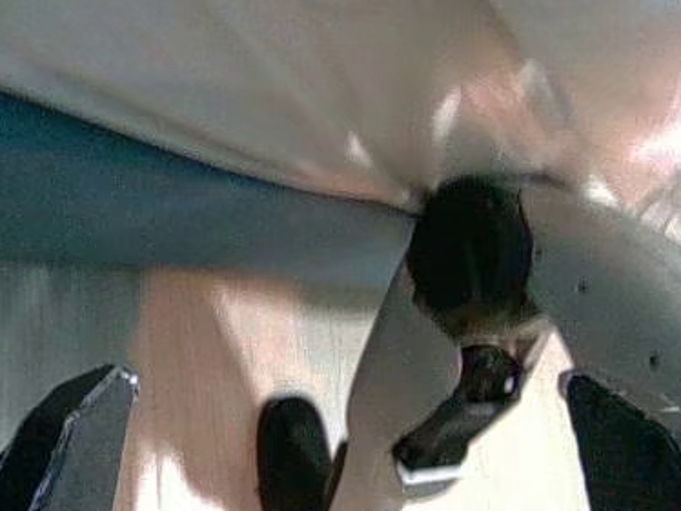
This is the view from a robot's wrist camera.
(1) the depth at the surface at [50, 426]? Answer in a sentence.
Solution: Measured from the camera, the surface at [50, 426] is 3.3 inches away.
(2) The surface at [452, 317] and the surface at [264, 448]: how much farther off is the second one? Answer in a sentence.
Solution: The camera's distance to the surface at [264, 448] is greater than its distance to the surface at [452, 317] by 9.0 inches.
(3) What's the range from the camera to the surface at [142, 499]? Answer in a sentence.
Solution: In camera coordinates, the surface at [142, 499] has a depth of 22.4 inches.
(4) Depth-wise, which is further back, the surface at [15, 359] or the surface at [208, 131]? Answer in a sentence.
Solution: Seen from the camera, of the surface at [15, 359] and the surface at [208, 131] the further one is the surface at [15, 359].
